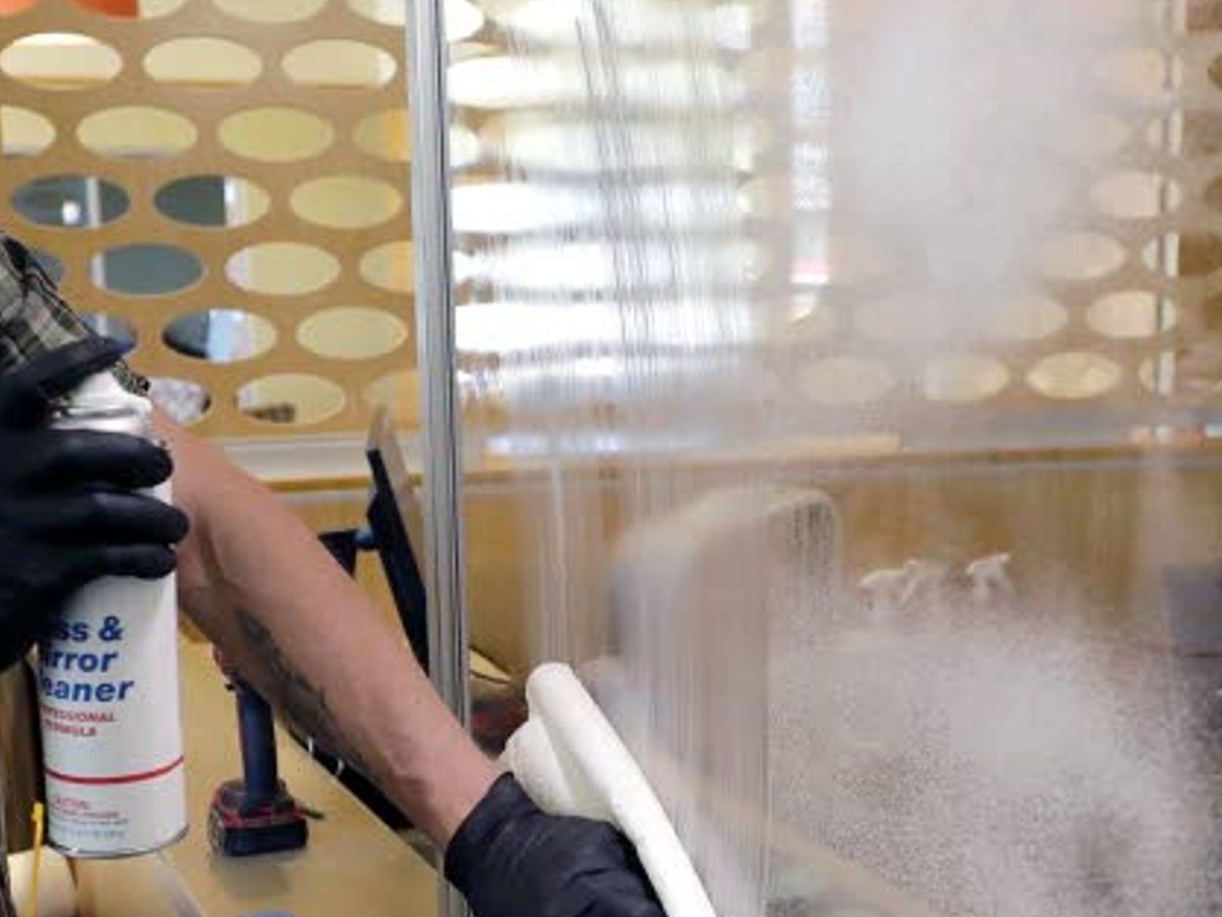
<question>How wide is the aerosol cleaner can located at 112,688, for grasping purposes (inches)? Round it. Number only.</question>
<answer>2</answer>
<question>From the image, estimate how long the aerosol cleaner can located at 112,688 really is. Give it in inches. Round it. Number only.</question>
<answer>8</answer>
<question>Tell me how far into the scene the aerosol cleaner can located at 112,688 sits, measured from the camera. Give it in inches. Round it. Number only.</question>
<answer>38</answer>
